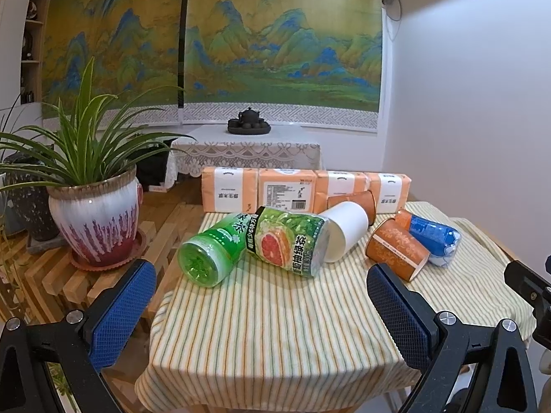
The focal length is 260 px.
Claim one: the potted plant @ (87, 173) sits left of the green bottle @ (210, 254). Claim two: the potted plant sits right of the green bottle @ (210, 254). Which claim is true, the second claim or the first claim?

the first claim

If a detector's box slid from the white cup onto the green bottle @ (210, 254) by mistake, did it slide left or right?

left

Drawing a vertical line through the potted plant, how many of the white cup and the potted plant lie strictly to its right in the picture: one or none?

one

